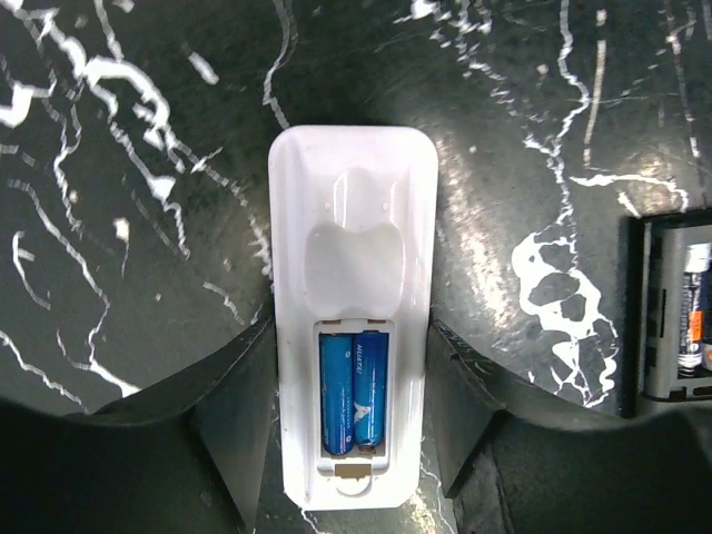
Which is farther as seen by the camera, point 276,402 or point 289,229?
point 289,229

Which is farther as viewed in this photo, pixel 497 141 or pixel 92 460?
pixel 497 141

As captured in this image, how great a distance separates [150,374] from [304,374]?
0.088 meters

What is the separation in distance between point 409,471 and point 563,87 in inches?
4.58

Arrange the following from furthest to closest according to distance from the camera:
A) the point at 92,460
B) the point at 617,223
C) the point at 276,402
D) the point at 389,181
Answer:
1. the point at 617,223
2. the point at 389,181
3. the point at 276,402
4. the point at 92,460

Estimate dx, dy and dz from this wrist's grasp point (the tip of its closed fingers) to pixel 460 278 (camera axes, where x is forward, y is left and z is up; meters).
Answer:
(-0.002, -0.037, 0.017)

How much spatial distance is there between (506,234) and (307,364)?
7.8cm

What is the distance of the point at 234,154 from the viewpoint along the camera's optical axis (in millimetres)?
138

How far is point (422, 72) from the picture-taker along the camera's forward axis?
12.9 centimetres

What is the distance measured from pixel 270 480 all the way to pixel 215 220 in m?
0.097

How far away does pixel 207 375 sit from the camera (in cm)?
8.9

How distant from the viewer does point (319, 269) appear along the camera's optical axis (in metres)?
0.124

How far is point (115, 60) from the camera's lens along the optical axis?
130 mm

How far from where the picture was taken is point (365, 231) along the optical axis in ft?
0.398

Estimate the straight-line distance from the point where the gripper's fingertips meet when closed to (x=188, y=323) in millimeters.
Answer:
59

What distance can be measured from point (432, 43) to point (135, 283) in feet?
0.411

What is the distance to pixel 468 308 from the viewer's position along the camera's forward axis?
0.495 ft

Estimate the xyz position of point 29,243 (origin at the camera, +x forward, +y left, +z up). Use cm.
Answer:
(14.8, 11.3, 1.0)

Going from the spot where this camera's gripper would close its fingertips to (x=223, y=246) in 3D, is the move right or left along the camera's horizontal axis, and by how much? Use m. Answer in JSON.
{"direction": "left", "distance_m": 0.044}

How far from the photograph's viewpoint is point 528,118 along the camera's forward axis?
132mm

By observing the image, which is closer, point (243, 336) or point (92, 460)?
point (92, 460)

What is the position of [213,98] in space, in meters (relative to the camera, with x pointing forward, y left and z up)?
(0.133, 0.045, 0.053)

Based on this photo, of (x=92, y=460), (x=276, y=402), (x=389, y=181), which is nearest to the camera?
(x=92, y=460)

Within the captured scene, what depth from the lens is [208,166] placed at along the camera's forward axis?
0.139 metres

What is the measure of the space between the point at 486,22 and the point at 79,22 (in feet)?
0.394

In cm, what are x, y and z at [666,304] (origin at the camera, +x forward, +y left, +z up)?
(13.7, -9.8, -1.1)

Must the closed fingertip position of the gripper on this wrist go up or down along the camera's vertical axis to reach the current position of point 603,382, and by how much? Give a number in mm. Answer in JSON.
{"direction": "down", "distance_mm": 21}
